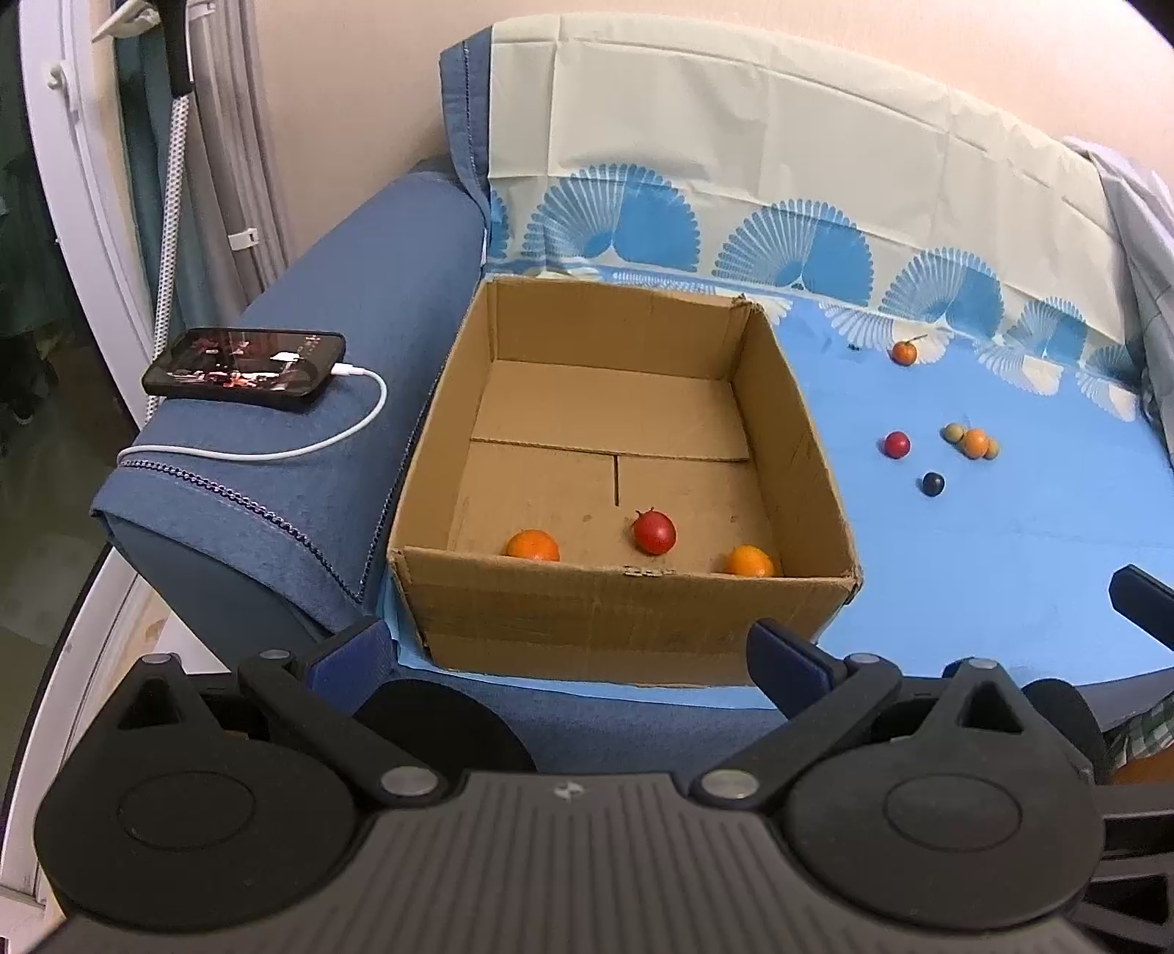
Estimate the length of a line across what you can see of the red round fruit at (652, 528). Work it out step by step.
Physical span ≈ 3.4 cm
Edges: (648, 511), (659, 554)
Apparent span = sqrt((659 - 648)^2 + (554 - 511)^2) = 44 px
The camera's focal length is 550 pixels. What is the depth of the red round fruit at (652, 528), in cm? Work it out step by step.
Depth = focal length * physical span / apparent span = 550 * 3.4 / 44 = 42.5 cm
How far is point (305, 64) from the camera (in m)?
0.685
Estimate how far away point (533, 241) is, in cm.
74.0
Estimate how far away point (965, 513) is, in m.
0.498
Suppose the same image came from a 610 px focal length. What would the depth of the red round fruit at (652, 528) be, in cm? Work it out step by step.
Depth = focal length * physical span / apparent span = 610 * 3.4 / 44 = 47.1 cm
